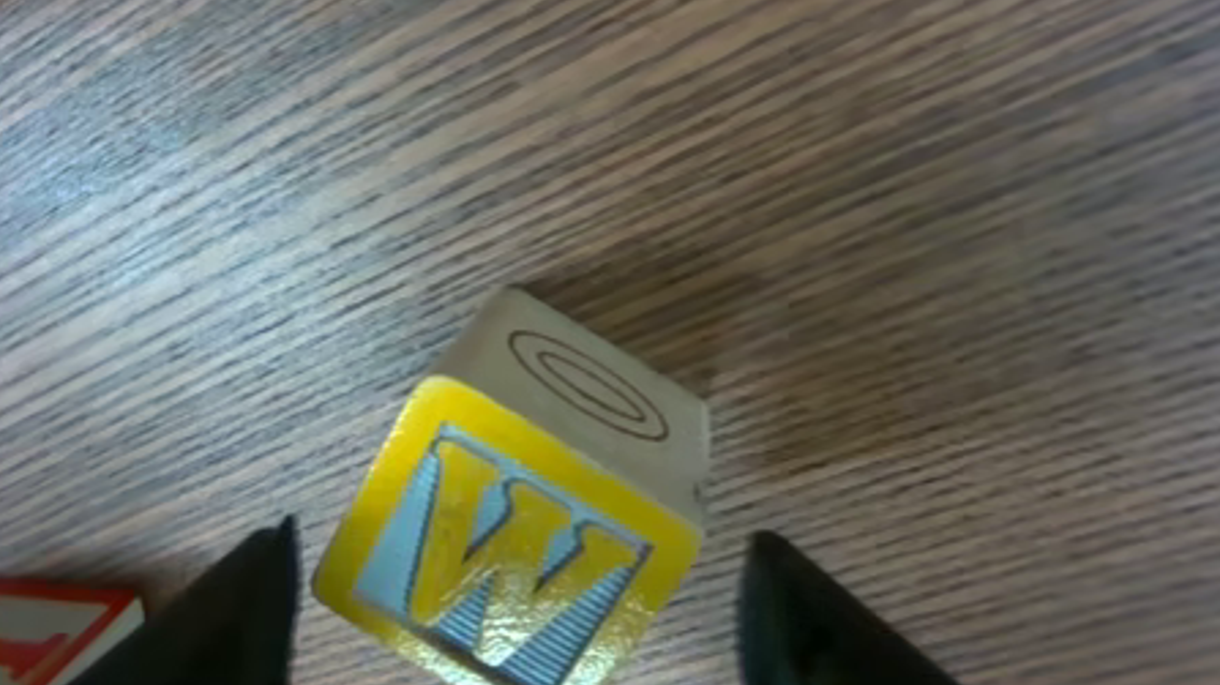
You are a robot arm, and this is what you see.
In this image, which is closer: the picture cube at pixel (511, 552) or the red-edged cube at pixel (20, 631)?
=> picture cube
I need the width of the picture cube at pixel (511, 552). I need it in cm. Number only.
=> 3.0
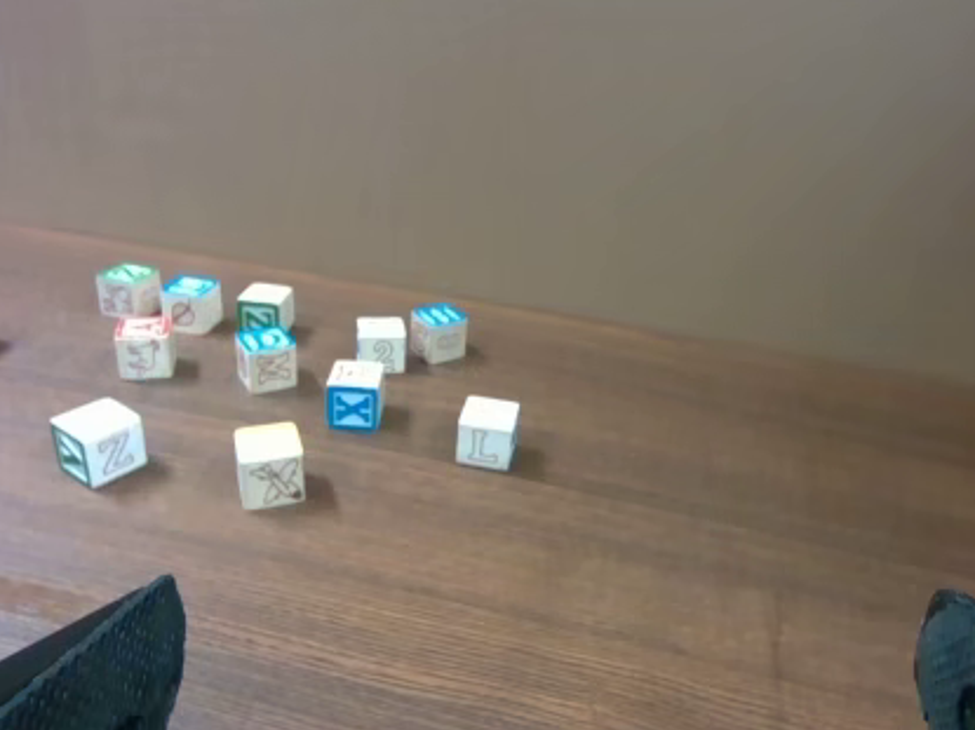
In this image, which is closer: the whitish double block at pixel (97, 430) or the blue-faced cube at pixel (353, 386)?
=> whitish double block
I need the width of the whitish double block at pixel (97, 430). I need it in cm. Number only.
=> 4.3
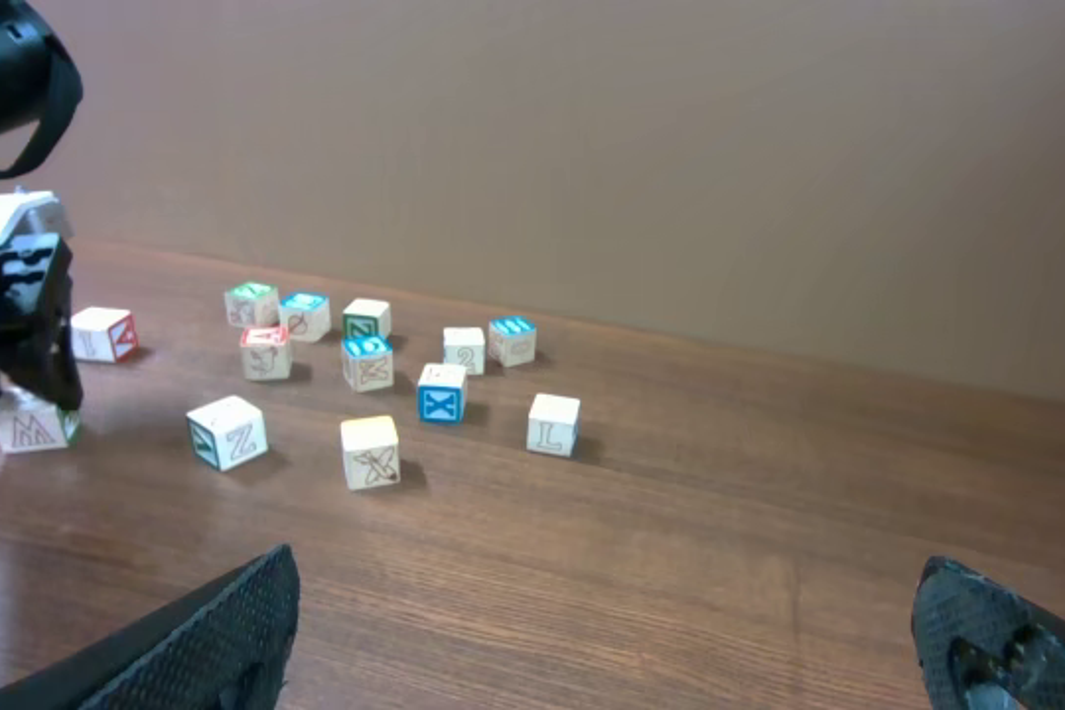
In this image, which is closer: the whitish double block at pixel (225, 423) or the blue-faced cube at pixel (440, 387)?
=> whitish double block
